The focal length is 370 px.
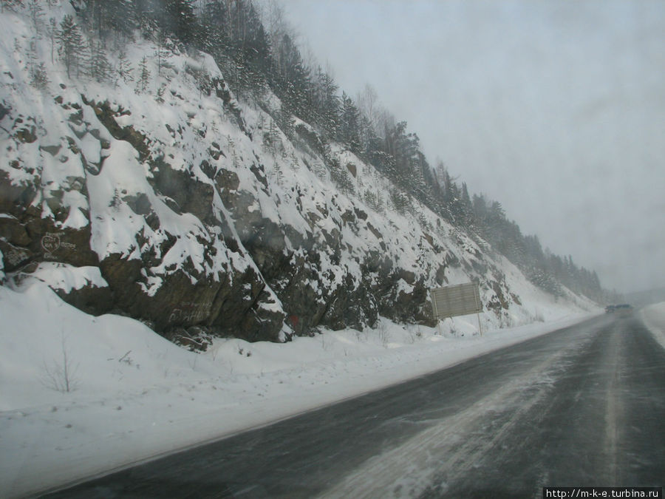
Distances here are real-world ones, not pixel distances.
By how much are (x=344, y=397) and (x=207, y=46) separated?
2257cm

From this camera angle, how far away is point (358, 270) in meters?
22.3

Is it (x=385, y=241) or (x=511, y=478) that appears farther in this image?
(x=385, y=241)

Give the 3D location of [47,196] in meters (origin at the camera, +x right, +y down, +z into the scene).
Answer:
(-7.19, -1.34, 9.27)

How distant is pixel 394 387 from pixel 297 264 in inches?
369

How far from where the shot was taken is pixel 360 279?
2214cm

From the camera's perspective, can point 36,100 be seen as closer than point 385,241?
Yes

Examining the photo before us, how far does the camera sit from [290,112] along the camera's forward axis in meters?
29.8

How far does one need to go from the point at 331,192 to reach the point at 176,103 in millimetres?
11634

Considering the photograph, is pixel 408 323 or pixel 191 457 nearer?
pixel 191 457

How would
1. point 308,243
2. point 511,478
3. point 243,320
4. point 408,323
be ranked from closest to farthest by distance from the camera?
point 511,478, point 243,320, point 308,243, point 408,323

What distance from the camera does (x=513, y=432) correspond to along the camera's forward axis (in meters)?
4.47

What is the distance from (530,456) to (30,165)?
39.0 ft

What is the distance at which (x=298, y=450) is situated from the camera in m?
4.34

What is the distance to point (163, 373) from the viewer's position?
27.9 feet

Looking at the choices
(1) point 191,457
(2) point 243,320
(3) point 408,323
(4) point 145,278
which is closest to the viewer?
(1) point 191,457

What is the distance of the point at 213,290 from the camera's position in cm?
1209

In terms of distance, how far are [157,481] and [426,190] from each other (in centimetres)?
5308

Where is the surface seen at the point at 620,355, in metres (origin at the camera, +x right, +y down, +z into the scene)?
(8.40, 3.11, 10.72)

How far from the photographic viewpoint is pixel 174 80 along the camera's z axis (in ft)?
55.9

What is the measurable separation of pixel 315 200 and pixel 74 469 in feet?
60.6

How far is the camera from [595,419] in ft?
15.8

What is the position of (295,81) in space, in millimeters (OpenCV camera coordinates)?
(-3529, -16183, 35438)
